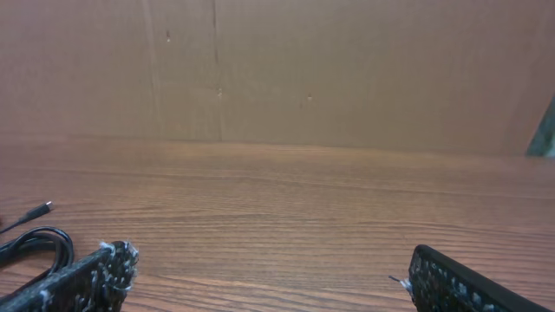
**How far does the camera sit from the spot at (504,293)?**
~6.3 cm

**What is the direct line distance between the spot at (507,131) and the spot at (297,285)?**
~57.2 cm

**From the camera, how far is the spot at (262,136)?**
~63.1 cm

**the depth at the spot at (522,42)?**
~50.7 cm

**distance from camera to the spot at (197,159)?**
~56.1 cm

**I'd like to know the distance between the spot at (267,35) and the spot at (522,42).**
~46.7 cm

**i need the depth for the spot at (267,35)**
~54.4 cm

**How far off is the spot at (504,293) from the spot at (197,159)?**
~53.9 cm

